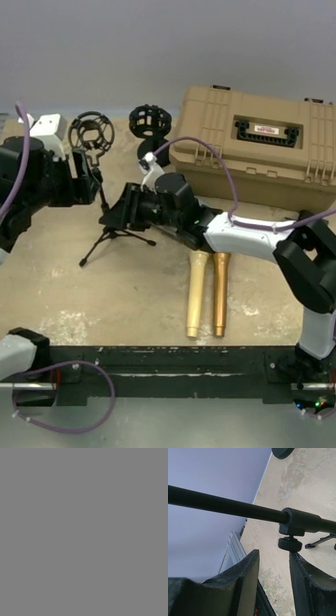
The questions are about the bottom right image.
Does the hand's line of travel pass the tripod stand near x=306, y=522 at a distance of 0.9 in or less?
No
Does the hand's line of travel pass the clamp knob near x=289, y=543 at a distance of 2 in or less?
Yes
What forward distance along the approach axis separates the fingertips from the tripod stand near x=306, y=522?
1.8 cm
